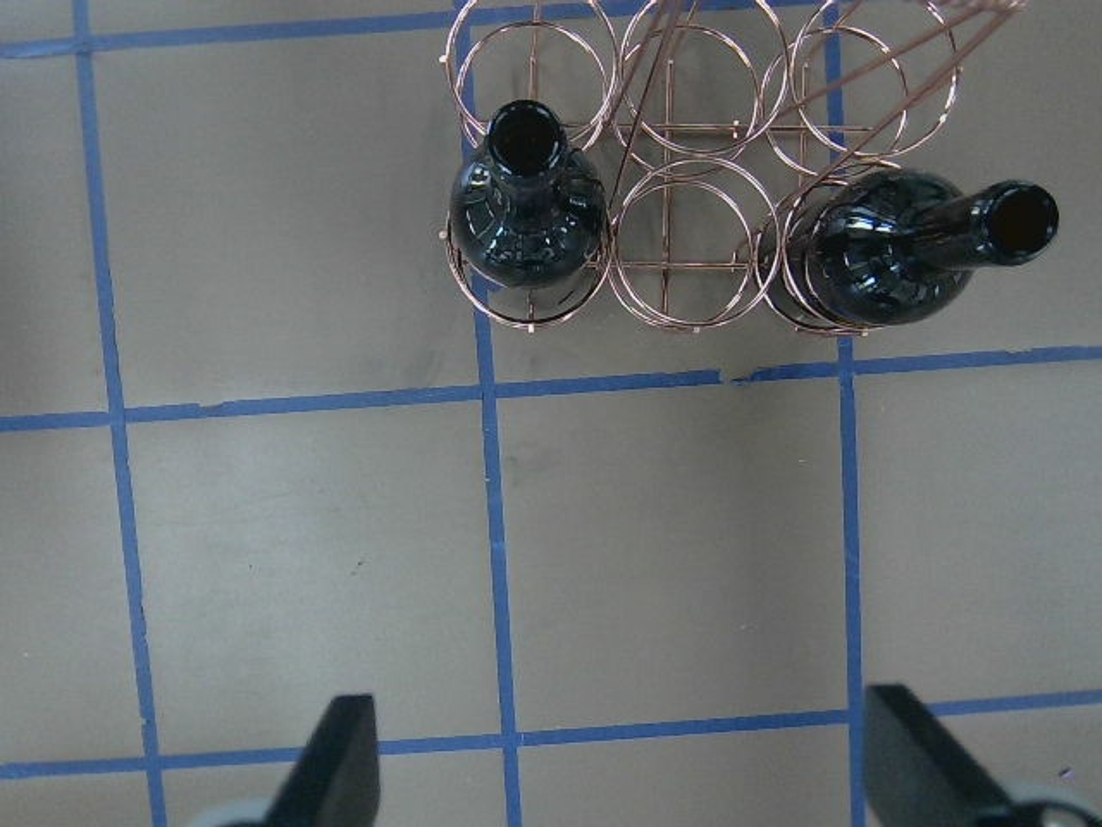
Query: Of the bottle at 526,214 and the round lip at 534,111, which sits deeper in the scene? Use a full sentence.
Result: When the bottle at 526,214 and the round lip at 534,111 are compared by camera distance, the farther is the bottle.
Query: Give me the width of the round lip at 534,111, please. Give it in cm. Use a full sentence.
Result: To grasp the round lip at 534,111, the gripper must open about 2.5 cm.
